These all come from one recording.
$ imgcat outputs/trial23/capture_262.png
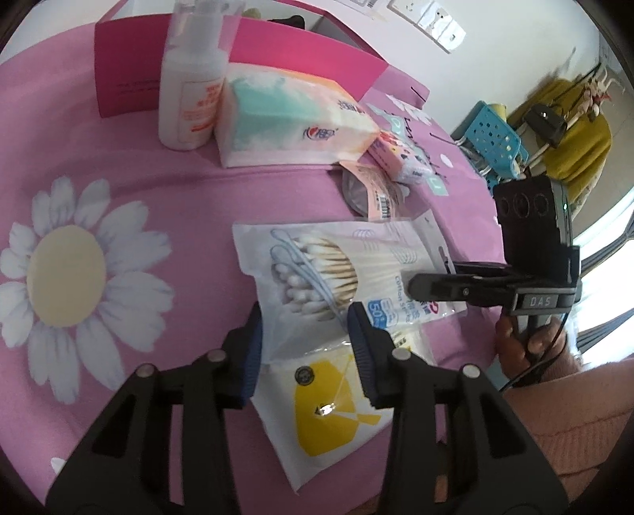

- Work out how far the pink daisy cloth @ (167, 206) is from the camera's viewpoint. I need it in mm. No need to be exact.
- about 129 mm
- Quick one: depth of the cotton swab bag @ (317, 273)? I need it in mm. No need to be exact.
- about 127 mm
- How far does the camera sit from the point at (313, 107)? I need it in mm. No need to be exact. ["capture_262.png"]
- about 147 mm
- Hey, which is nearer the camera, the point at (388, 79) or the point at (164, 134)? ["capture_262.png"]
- the point at (164, 134)
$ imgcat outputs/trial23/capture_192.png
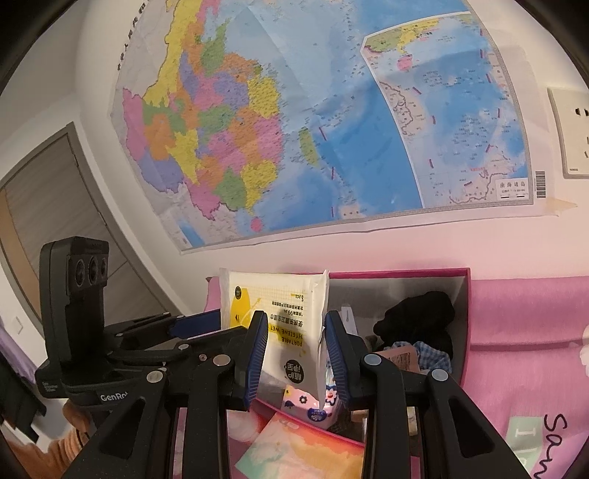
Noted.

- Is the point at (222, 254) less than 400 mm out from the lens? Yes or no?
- no
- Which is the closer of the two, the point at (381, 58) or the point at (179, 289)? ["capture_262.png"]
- the point at (179, 289)
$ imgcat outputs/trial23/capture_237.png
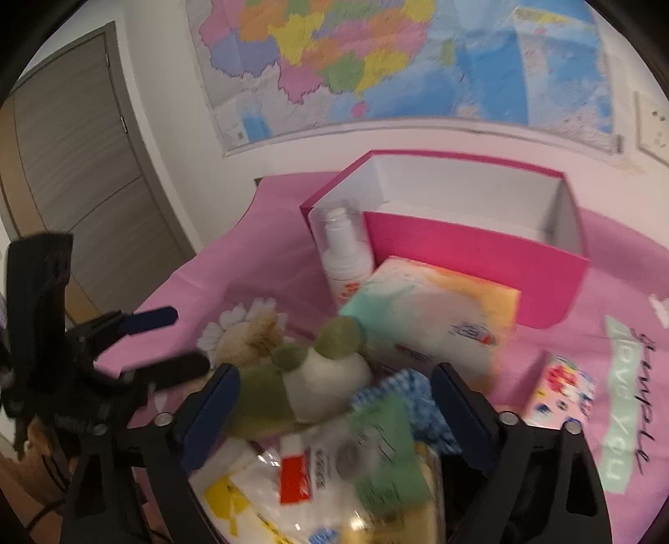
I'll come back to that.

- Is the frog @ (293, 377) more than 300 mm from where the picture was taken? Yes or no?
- no
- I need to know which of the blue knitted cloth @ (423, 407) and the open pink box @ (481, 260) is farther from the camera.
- the open pink box
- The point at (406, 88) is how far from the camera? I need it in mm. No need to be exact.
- about 285 mm
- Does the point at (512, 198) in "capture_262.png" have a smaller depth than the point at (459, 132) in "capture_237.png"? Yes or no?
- yes
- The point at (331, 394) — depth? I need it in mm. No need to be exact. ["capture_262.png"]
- about 111 mm
